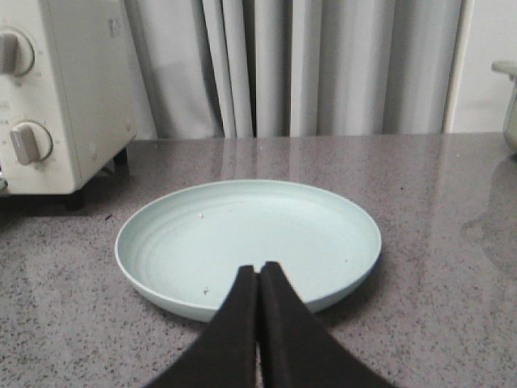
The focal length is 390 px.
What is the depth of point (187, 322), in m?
0.253
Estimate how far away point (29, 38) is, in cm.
32.9
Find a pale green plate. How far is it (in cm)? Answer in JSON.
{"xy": [241, 234], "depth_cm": 34.9}
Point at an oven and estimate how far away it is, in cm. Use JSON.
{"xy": [57, 98], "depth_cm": 34.8}
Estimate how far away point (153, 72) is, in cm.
67.0
